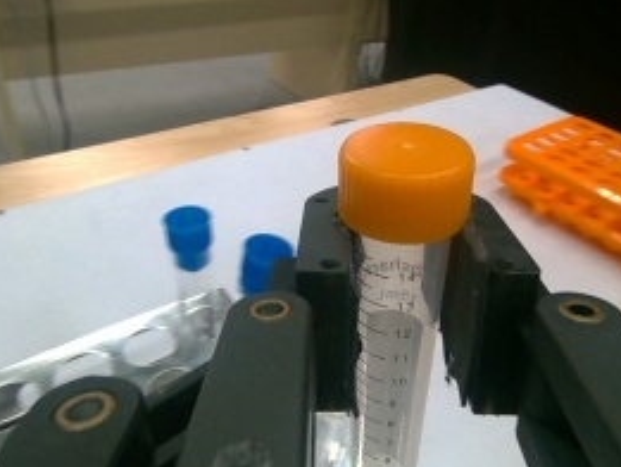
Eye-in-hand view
Tell me the distance between the camera and the orange cap at (405, 179). Round it. ~8 centimeters.
Compared with point (384, 430), is point (346, 96) closer to the camera? Yes or no? No.
How far back from the lens is point (496, 117)? Round it. ~58 centimeters.
